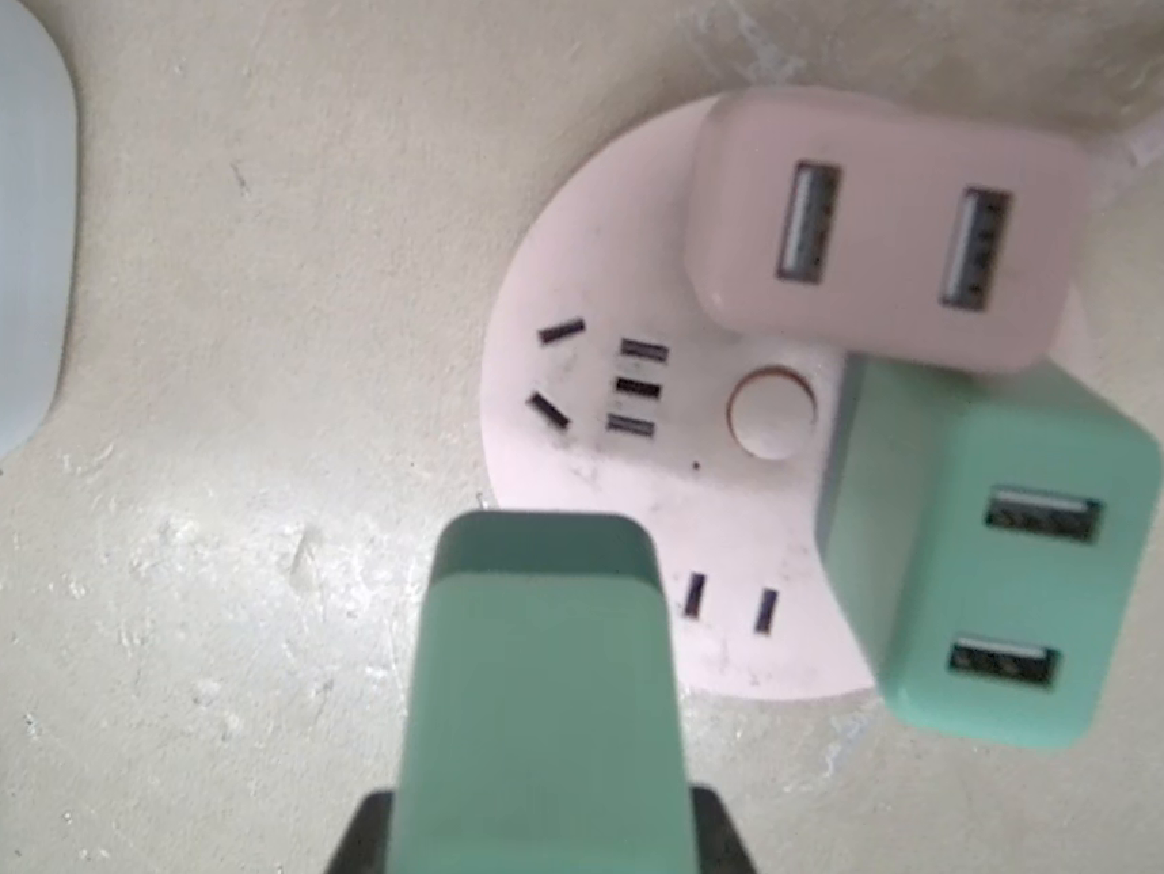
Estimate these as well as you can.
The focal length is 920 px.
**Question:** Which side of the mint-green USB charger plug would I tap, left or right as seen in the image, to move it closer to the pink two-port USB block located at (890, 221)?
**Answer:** Left.

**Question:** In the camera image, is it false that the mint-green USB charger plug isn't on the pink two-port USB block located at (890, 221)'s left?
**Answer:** Yes.

